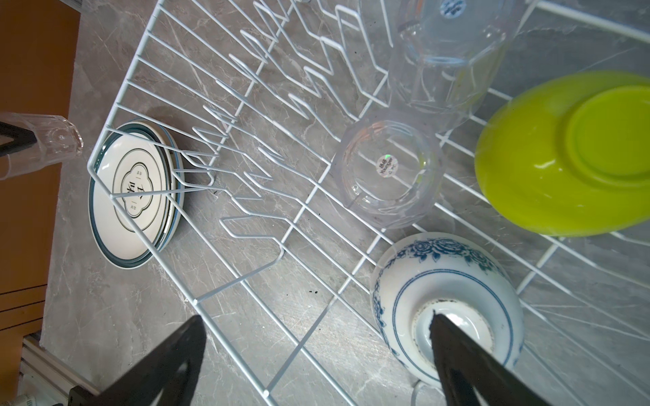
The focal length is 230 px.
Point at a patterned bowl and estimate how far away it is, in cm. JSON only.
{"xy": [447, 298], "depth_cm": 15.1}
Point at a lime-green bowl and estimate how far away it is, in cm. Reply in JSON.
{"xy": [563, 151], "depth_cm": 13.5}
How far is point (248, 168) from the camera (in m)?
0.314
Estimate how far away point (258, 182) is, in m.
0.307
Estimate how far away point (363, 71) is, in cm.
26.3
